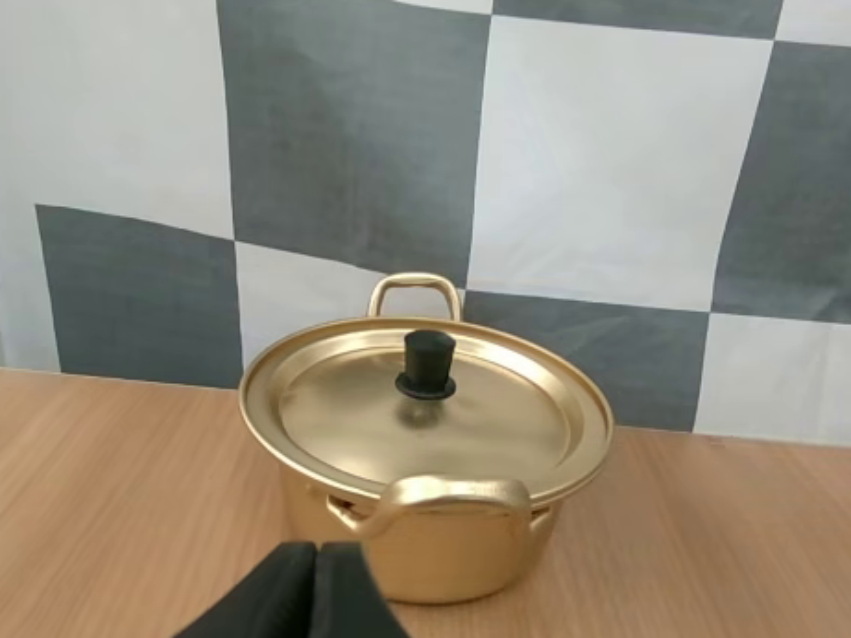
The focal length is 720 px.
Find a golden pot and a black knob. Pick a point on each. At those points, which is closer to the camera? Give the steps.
Golden pot: pixel (453, 519), depth: about 27.1 cm
Black knob: pixel (425, 380), depth: about 32.4 cm
Depths: 27.1 < 32.4
Closer to the camera: golden pot
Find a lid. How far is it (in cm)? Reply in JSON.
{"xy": [355, 401], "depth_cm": 32.5}
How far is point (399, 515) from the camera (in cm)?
26.0
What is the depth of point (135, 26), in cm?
42.3
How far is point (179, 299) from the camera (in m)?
0.506
